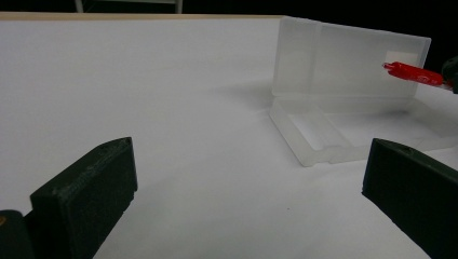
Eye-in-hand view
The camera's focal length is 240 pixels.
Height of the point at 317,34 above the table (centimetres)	7.4
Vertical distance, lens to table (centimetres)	13.7
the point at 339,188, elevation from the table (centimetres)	0.0
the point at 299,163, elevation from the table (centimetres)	0.0
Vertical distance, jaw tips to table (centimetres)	6.1
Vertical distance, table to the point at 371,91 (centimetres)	2.1
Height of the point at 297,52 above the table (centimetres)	5.6
